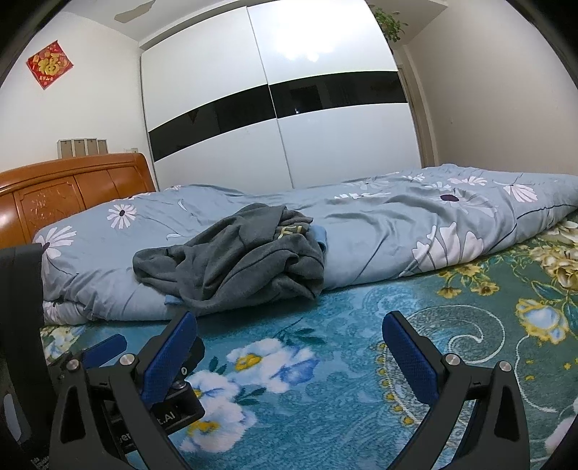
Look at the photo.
### How much more distant from the viewpoint is the spot at 272,276 than the spot at 294,425? (Unit: cm) Just the number.
14.7

### distance from camera to the spot at 261,95? (Unit: cm) Just the number.
131.8

### What distance separates the spot at 457,308 from the camera? (Unit: cm) Just the number.
20.1

### I want to know how far the spot at 337,167 is from the camera. (Unit: cm) Just the number.
148.9

### What's the camera depth reading for the spot at 395,380? (Unit: cm) Just the number.
15.4

### Depth estimate for the spot at 313,213, please. (Unit: cm) Just the number.
68.2

